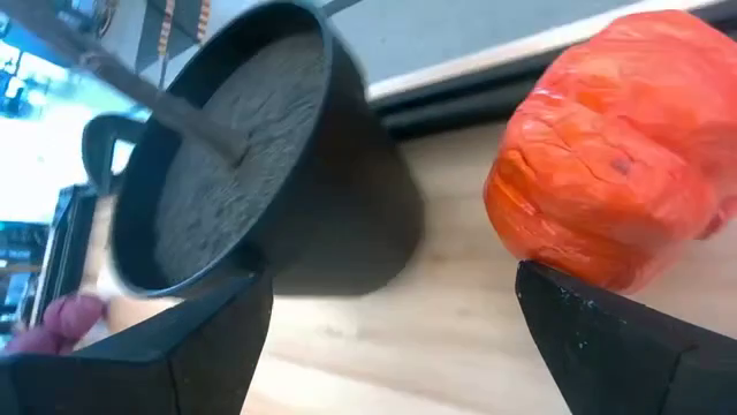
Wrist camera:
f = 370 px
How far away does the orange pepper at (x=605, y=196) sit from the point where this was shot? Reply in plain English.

The distance from the camera to the orange pepper at (x=605, y=196) is 9.2 cm.

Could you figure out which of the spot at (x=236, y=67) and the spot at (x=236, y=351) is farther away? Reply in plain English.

For the spot at (x=236, y=67) versus the spot at (x=236, y=351), the deeper object is the spot at (x=236, y=67).

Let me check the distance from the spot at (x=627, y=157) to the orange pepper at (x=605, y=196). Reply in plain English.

The Euclidean distance from the spot at (x=627, y=157) to the orange pepper at (x=605, y=196) measures 1.1 cm.

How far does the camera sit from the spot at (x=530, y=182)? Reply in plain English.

Looking through the camera, the spot at (x=530, y=182) is about 10.5 cm away.

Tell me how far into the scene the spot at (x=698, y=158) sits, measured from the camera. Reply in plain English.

The spot at (x=698, y=158) is at a depth of 8.7 cm.

